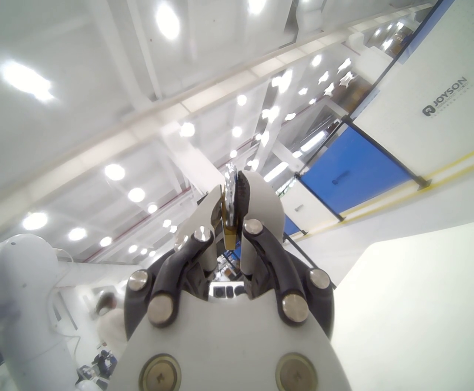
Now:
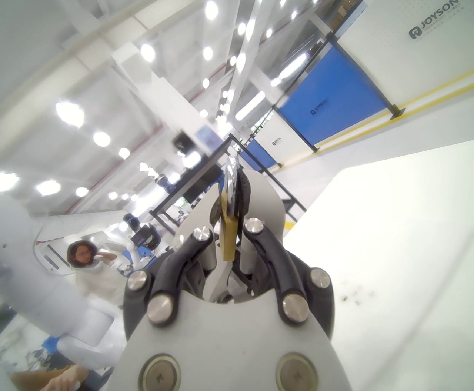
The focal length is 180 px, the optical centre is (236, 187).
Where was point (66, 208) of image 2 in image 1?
[86, 256]
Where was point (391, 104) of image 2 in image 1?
[416, 176]
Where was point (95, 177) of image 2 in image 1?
[121, 229]
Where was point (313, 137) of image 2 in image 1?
[337, 206]
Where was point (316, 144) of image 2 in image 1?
[341, 213]
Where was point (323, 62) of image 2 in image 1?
[341, 139]
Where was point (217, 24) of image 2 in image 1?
[246, 109]
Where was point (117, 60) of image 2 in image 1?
[162, 133]
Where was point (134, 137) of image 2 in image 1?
[164, 196]
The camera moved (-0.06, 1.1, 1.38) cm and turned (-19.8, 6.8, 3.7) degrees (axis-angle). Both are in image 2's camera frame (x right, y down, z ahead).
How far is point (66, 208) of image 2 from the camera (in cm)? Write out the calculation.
Match in image 1: (86, 256)
Lens distortion: too large to triangulate
Estimated depth ≈ 451.8 cm
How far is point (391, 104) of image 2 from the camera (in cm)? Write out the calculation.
Match in image 1: (416, 176)
Lens distortion: too large to triangulate
Estimated depth ≈ 188.9 cm
